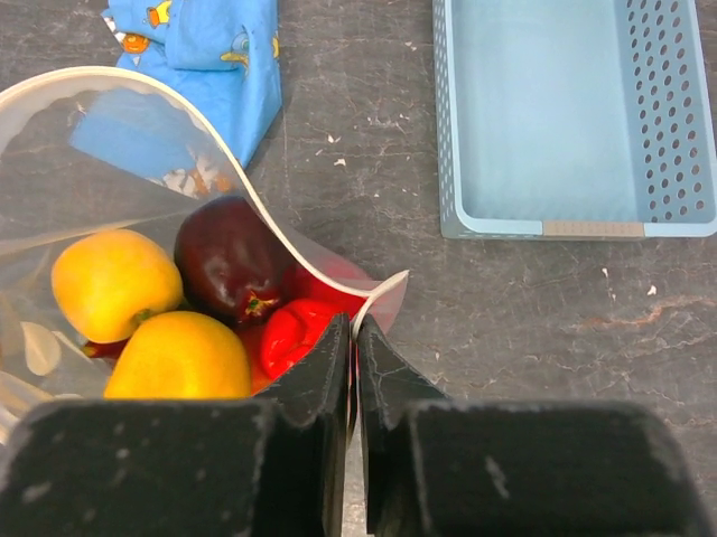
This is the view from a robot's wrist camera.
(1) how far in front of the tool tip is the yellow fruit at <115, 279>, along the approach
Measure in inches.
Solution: Still 1.8 inches.
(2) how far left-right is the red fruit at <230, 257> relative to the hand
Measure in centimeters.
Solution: I'd say 6.5 centimeters to the left.
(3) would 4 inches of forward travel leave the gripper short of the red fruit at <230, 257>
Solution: No
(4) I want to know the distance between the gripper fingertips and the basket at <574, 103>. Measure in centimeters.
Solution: Distance is 39.7 centimeters.
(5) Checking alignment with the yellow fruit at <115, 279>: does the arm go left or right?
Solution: Going by the photo, left.
